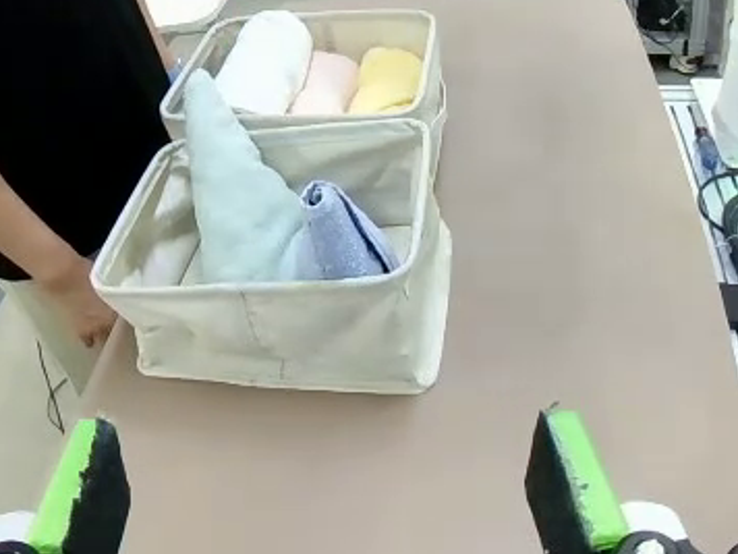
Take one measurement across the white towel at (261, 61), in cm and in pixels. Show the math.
Real span ≈ 8.9 cm
Edge pixels: (234, 47), (304, 84)
Span in the image = √((304 − 234)² + (84 − 47)²) = 79 px
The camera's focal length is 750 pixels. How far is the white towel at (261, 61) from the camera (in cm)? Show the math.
Depth = focal length × real span ÷ span in the image = 750 × 8.9 ÷ 79 = 84.5 cm
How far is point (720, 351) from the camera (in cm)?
58.8
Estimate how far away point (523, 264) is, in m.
0.710
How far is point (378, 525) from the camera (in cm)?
53.5
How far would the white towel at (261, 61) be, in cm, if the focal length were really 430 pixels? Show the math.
Depth = focal length × real span ÷ span in the image = 430 × 8.9 ÷ 79 = 48.4 cm
